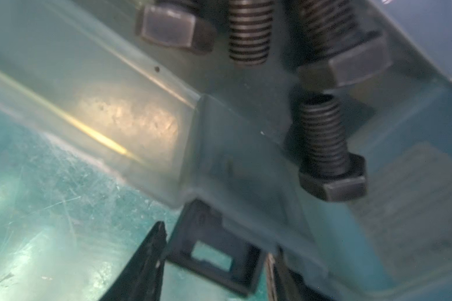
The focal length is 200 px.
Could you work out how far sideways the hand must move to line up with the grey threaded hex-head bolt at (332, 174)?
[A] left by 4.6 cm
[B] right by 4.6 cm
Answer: B
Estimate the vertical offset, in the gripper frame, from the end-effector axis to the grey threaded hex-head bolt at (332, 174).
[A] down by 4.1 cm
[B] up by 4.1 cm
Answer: B
